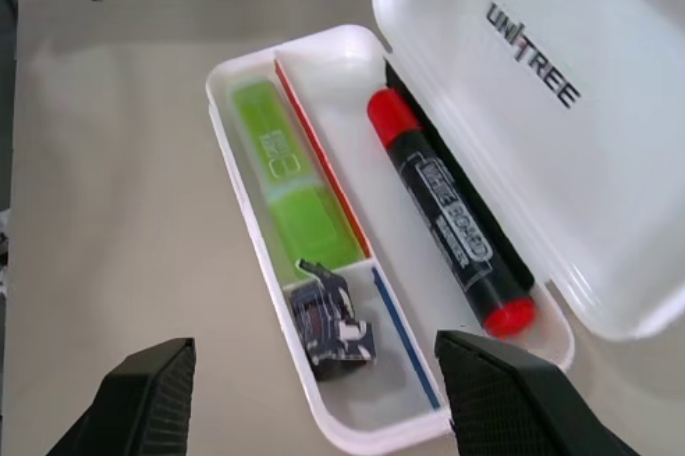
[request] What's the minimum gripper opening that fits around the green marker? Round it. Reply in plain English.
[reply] The real width of the green marker is roughly 2 cm.
